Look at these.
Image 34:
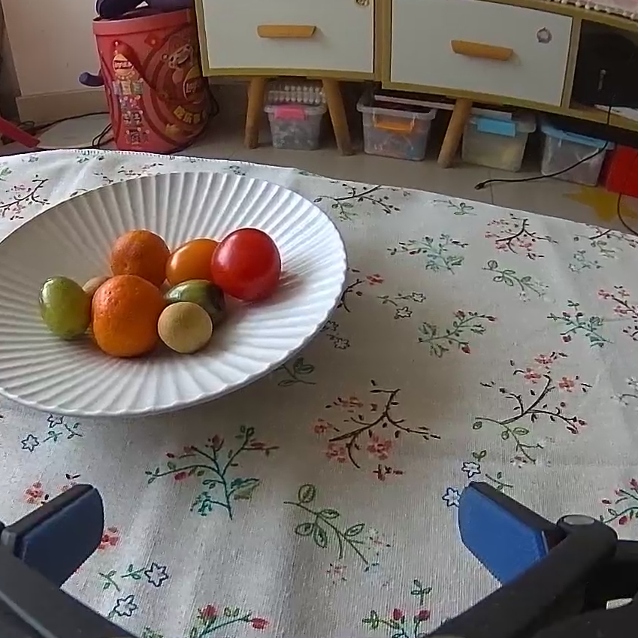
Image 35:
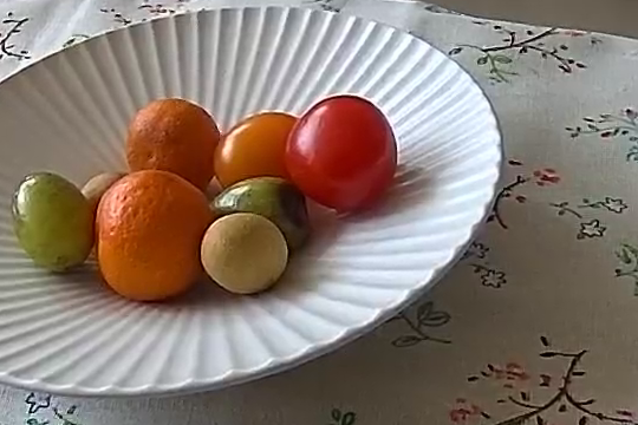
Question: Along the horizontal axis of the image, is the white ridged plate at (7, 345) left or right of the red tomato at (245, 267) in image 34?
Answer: Left.

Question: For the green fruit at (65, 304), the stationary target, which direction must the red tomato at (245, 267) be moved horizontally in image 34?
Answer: Left.

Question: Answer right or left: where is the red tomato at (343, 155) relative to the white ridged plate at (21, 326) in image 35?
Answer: Right.

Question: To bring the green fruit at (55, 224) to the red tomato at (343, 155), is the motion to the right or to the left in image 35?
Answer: Right.

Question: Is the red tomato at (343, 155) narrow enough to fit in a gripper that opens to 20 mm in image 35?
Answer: Nope.

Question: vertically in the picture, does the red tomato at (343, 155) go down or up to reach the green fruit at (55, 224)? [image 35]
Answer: Down.

